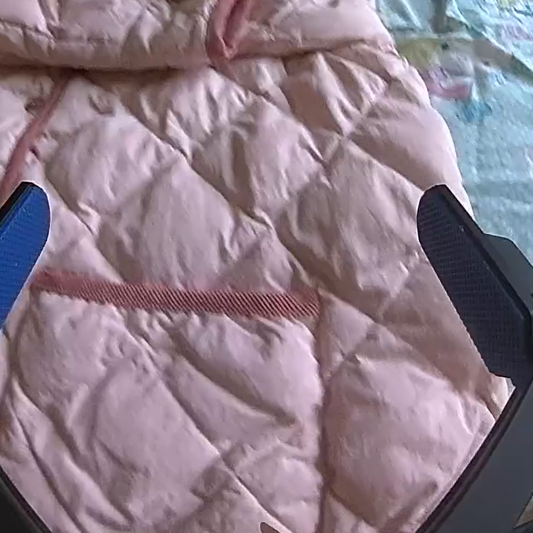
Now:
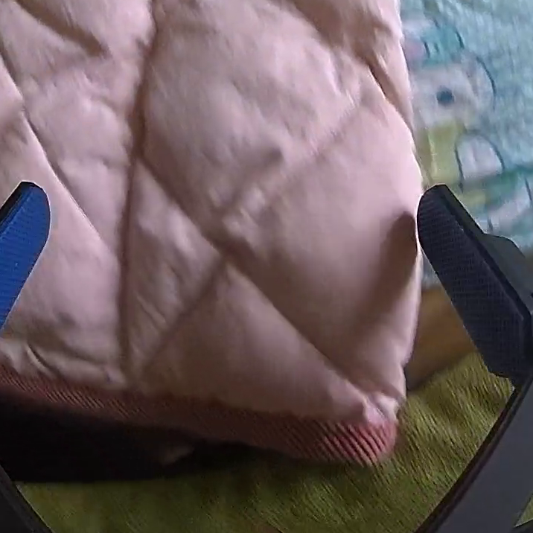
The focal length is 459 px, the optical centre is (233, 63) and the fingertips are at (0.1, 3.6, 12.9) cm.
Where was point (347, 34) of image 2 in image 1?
[472, 382]
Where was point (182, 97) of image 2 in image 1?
[365, 456]
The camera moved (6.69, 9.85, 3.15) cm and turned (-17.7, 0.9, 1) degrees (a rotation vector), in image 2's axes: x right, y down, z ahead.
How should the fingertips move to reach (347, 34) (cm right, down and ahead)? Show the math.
Match in image 1: (472, 382)
Lens distortion: too large to triangulate
Estimated depth ≈ 14.5 cm
Right of the camera = (x − centre x) × depth / focal length = (347 − 233) × 14.5 / 459 = 3.6 cm
Down from the camera = (y − centre y) × depth / focal length = (34 − 63) × 14.5 / 459 = -0.9 cm
Offset = (right, down, depth) − fingertips = (3.6, -0.9, 14.5) − (0.1, 3.6, 12.9) = (3.5, -4.5, 1.6) cm
Would the fingertips close on that exact spot? no
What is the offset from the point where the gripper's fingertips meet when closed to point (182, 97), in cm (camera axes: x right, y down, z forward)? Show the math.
Match in image 1: (365, 456)
Lens distortion: too large to triangulate
Estimated depth ≈ 13.5 cm
Right of the camera = (x − centre x) × depth / focal length = (182 − 233) × 13.5 / 459 = -1.5 cm
Down from the camera = (y − centre y) × depth / focal length = (97 − 63) × 13.5 / 459 = 1.0 cm
Offset = (right, down, depth) − fingertips = (-1.5, 1.0, 13.5) − (0.1, 3.6, 12.9) = (-1.6, -2.6, 0.6) cm
Would the fingertips close on that exact spot? no
